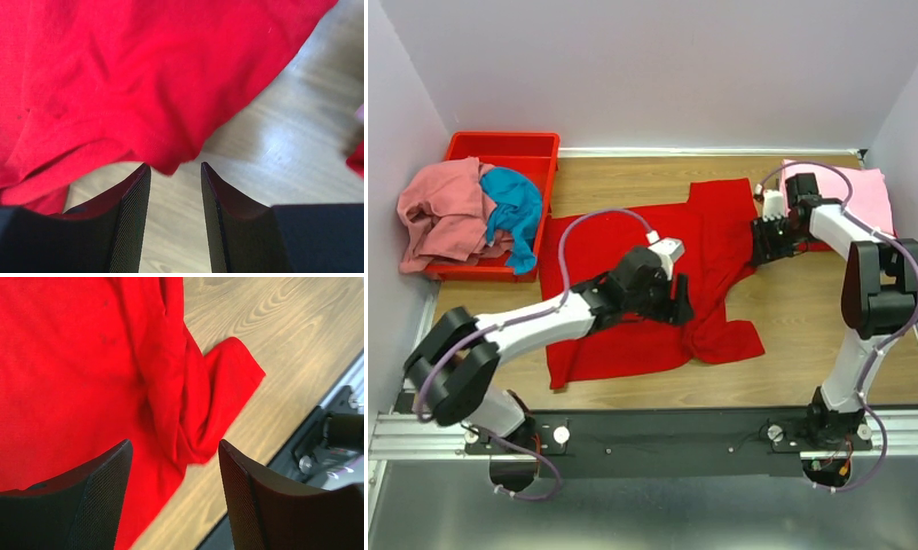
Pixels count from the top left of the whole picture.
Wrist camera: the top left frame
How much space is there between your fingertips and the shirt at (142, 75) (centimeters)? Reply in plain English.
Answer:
It measures 6.4 cm.
